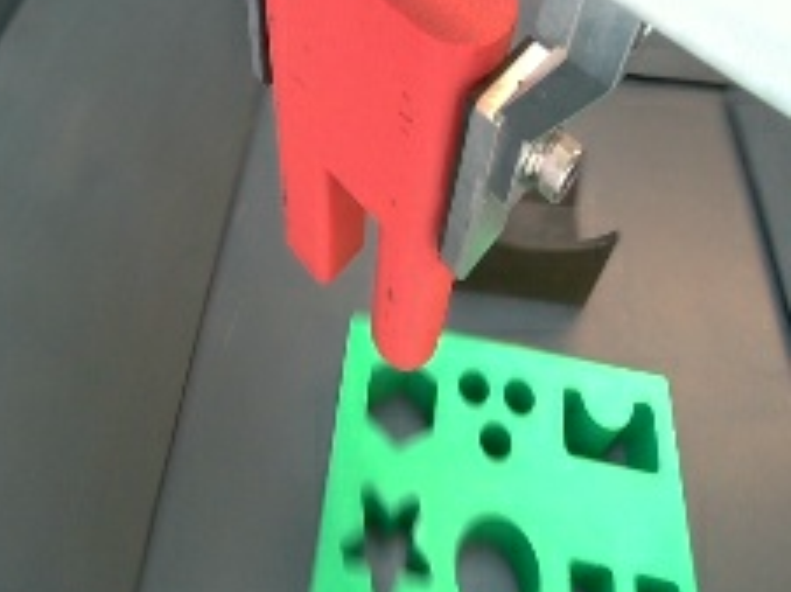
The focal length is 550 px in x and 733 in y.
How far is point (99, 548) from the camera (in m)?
0.366
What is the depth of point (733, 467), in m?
0.407
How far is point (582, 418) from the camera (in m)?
0.388
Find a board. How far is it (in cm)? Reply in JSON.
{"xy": [498, 516], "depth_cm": 35.2}
